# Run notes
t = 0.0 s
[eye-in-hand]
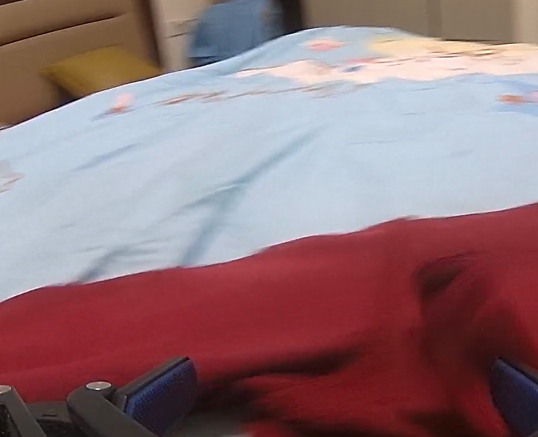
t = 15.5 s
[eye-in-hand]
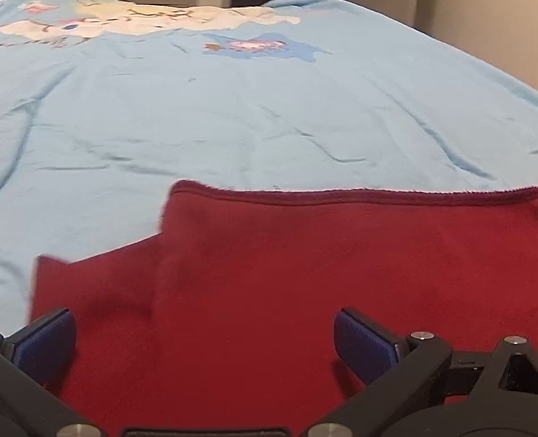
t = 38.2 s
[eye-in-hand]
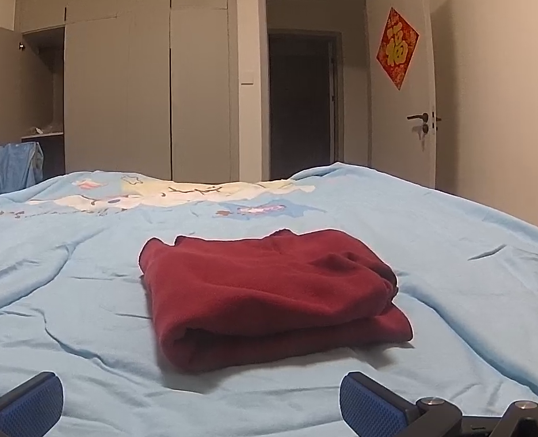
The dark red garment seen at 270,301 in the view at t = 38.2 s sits 305 millimetres from the camera.
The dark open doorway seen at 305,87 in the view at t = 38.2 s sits 4692 millimetres from the camera.
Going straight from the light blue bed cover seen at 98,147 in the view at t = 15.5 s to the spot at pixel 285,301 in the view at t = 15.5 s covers 229 millimetres.
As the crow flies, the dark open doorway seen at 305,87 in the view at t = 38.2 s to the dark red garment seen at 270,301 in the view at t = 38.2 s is 4666 millimetres.
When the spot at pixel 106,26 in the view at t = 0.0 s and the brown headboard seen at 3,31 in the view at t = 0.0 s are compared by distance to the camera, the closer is the brown headboard seen at 3,31 in the view at t = 0.0 s.
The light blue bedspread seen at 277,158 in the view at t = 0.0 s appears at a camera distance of 460 millimetres.
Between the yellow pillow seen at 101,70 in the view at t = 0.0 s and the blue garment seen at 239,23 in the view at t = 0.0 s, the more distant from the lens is the blue garment.
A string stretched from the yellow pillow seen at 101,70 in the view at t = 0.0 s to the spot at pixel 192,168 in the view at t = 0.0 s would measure 1359 millimetres.
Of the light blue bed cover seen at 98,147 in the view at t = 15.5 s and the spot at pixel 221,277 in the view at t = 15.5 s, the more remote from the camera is the light blue bed cover seen at 98,147 in the view at t = 15.5 s.
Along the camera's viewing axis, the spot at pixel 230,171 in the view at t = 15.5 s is 347 millimetres out.
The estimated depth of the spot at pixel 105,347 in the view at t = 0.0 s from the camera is 198 millimetres.
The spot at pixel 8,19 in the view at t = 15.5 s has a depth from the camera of 1032 millimetres.
